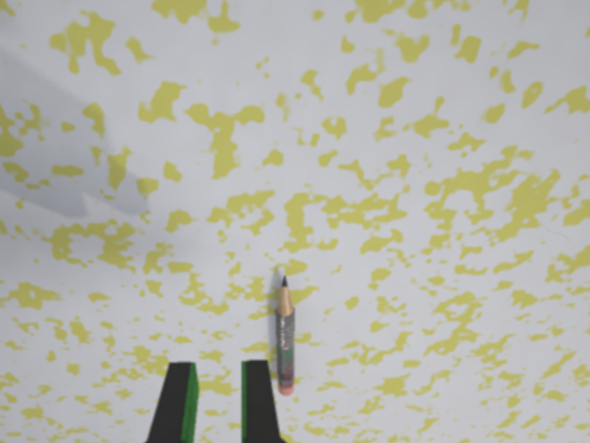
Looking at this photo, what's the depth of the pencil at x=285, y=340, in m? Reply in plain English.
0.183 m or so.

I need to know which of the spot at x=289, y=415 and the spot at x=73, y=229 is farther from the camera. Reply in plain English.
the spot at x=289, y=415

From the camera, how far is the spot at x=48, y=321, in m? Reply in plain English.
Roughly 0.166 m.

